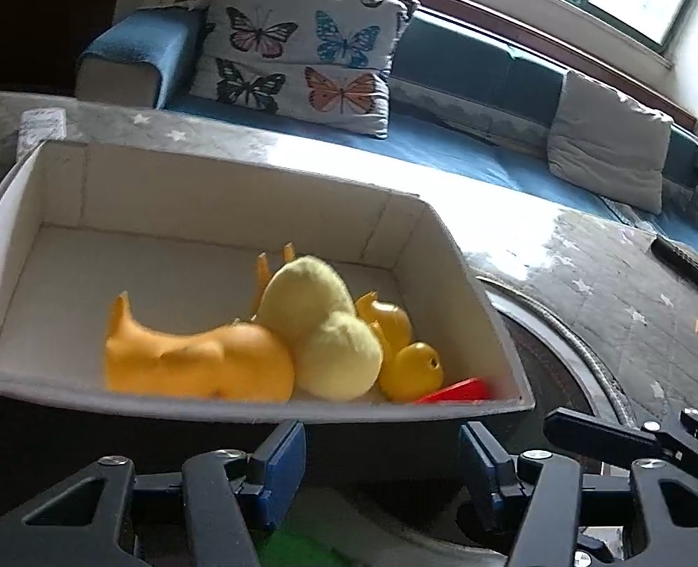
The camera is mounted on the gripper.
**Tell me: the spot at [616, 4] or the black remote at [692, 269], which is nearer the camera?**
The black remote at [692, 269].

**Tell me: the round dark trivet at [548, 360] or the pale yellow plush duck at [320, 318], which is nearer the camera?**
The pale yellow plush duck.

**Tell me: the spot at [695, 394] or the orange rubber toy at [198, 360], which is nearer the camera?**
The orange rubber toy at [198, 360].

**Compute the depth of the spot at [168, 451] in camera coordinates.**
19.8 cm.

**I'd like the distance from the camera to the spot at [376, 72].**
155.7 cm.

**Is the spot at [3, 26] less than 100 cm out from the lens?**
No.

